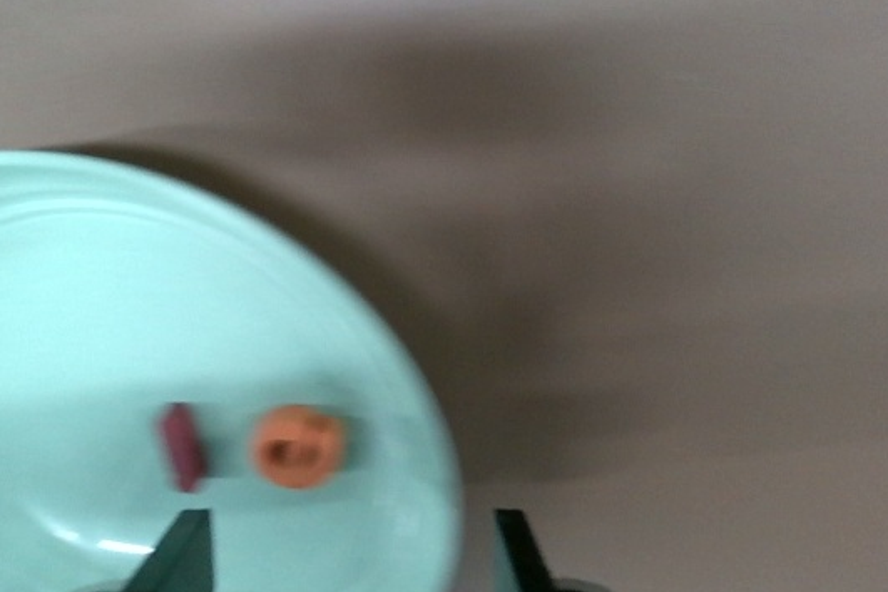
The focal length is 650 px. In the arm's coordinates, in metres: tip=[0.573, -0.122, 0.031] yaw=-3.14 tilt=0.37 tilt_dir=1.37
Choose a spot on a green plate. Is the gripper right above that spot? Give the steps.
Green plate: at (20, 301)
Where the gripper would land: (363, 470)
Offset right in the picture ≈ -0.092 m
Offset up in the picture ≈ 0.051 m
Picture right, in the arm's axes = (cos(yaw), sin(yaw)) = (cos(-3.14), sin(-3.14)) = (-1.000, -0.002)
Picture up, in the arm's axes = (-sin(yaw), cos(yaw)) = (0.002, -1.000)
Move = offset right · picture right + offset up · picture up = -0.092 · (-1.000, -0.002) + 0.051 · (0.002, -1.000) = (0.092, -0.051) m
New position = tip + move = (0.573, -0.122) + (0.092, -0.051) = (0.665, -0.173) m
Distance to move = √(0.092² + (-0.051)²) = 0.105 m
Lined up (within 0.02 m)? 0.105 ≥ 0.02, so no
